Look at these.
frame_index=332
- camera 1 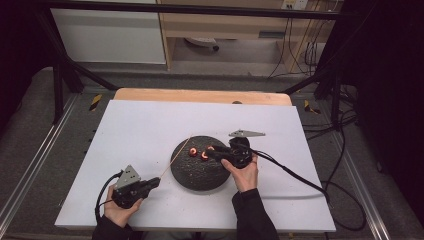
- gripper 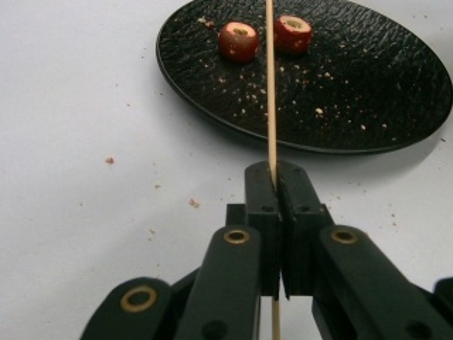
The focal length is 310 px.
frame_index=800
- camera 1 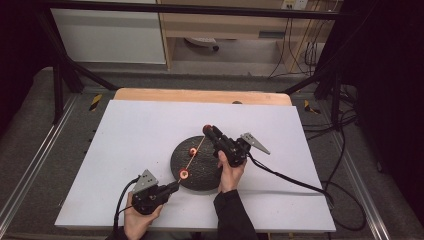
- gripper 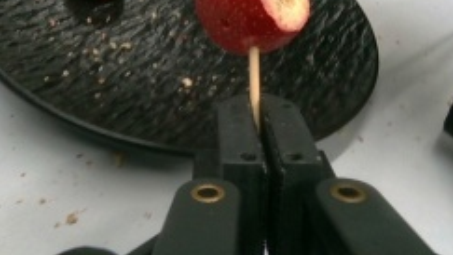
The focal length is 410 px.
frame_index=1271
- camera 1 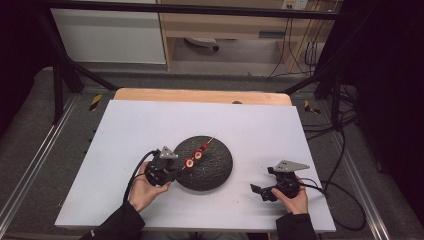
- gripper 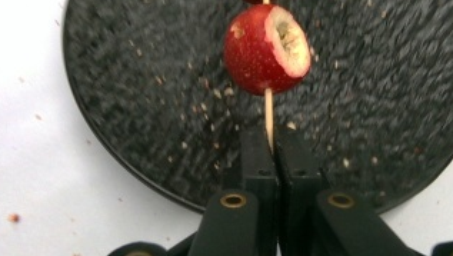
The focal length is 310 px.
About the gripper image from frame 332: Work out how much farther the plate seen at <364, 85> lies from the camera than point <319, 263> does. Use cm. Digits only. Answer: 14.7
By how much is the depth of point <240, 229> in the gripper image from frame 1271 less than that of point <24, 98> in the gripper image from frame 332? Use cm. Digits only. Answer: 14.0
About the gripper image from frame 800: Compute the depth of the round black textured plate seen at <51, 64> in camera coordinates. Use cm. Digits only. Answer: 15.8
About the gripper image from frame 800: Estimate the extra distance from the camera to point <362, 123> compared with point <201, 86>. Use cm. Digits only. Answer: 2.8
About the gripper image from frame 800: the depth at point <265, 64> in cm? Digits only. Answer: 20.3
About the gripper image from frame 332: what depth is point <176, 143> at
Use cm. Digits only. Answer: 18.4
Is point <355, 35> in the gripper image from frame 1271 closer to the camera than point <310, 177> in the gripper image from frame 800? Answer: No
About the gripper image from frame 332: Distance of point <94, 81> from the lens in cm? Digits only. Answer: 21.6
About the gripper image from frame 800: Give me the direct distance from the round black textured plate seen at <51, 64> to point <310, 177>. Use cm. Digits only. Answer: 12.4
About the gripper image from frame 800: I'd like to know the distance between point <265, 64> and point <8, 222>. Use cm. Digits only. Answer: 13.2
